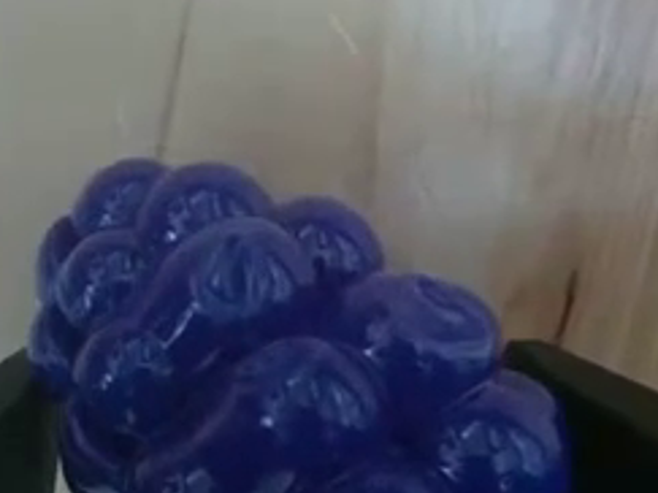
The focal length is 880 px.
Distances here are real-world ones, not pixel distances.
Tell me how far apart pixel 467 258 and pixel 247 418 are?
0.156 ft

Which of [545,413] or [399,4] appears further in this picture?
[399,4]

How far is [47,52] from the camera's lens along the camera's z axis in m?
0.110

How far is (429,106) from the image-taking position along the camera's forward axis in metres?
0.113

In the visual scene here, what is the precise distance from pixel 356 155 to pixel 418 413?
1.60 inches

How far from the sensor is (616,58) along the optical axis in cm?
11.4

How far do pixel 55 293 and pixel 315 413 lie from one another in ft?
0.105

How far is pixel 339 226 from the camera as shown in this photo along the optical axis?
94mm

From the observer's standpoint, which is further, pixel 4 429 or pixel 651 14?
pixel 651 14

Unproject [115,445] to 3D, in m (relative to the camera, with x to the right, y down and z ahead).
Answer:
(-0.021, 0.019, 0.084)

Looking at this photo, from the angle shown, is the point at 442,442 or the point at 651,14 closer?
the point at 442,442

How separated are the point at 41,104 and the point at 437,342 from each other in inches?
2.38

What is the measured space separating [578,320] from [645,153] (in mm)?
23

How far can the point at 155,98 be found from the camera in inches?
4.38

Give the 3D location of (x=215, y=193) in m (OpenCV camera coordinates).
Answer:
(-0.012, -0.006, 0.093)

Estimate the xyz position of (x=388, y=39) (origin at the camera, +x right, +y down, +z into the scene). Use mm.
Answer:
(7, -26, 112)

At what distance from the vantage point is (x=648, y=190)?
0.116 m

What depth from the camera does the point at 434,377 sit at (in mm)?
84

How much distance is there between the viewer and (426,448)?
0.082 meters

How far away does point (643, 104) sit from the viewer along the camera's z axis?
0.376 feet

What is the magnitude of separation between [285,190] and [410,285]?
1.21 inches
